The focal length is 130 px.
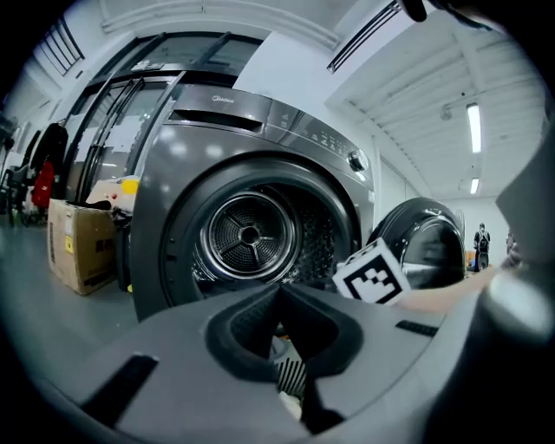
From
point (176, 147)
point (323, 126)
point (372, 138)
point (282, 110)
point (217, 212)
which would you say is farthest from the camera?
point (372, 138)

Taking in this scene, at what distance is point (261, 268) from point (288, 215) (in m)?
0.346

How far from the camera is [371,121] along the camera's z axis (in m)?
1.661

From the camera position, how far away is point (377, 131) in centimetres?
176.3

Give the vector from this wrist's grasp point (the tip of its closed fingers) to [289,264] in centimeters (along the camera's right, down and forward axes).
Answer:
(5.3, 20.5, 63.4)

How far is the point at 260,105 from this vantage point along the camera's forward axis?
22.7 centimetres

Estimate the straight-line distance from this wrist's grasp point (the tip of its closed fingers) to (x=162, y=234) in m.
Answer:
0.211

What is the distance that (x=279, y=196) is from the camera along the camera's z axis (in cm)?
74.2

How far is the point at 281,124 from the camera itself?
239mm

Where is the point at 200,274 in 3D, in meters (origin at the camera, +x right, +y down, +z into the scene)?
(-0.376, 0.262, 0.550)

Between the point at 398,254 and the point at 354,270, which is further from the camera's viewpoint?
the point at 398,254

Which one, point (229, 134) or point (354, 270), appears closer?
point (354, 270)

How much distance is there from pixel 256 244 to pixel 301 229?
0.886ft

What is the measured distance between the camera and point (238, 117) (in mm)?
212

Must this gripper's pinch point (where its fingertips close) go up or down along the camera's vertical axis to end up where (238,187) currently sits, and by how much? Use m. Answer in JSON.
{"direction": "up", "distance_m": 0.113}

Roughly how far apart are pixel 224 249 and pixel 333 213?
57.3 centimetres

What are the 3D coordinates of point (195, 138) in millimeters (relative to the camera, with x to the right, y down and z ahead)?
(-147, -145, 186)

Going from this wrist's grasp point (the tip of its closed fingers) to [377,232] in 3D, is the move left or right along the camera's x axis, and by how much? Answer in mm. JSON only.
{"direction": "right", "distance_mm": 259}

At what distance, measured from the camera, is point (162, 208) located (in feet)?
0.564

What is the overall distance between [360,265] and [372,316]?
9.2cm

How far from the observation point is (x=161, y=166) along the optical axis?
16.9 centimetres

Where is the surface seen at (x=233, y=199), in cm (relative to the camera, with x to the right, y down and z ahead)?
(-23.8, -10.7, 66.5)

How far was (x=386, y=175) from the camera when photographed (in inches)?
83.35

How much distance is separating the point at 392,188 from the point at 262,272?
3.037m

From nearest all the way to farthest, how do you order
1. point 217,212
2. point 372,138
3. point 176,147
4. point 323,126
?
point 176,147 → point 323,126 → point 217,212 → point 372,138

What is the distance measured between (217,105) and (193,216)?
8.96 inches

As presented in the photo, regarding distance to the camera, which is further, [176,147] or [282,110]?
[282,110]
